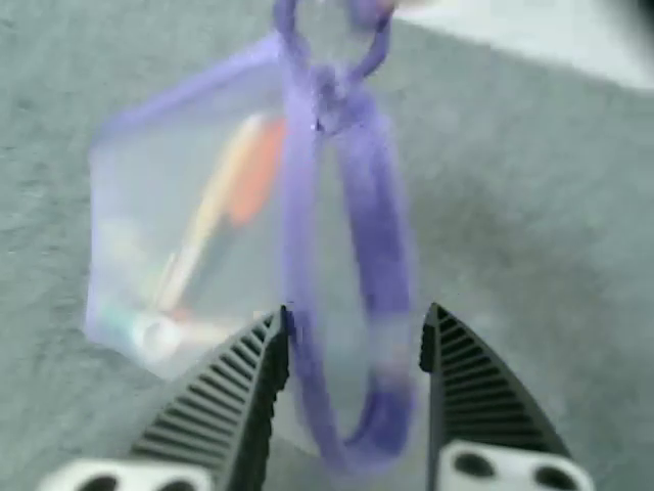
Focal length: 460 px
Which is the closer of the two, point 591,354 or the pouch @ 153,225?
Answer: The pouch @ 153,225 is in front.
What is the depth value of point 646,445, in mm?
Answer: The depth is 355 mm.
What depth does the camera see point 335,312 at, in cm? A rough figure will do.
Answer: Close to 33 cm.
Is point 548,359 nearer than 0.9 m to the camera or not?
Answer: Yes
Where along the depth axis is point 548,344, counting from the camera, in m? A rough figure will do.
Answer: It's 0.37 m away.
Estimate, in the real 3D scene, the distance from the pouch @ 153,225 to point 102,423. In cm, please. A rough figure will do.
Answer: 13 cm
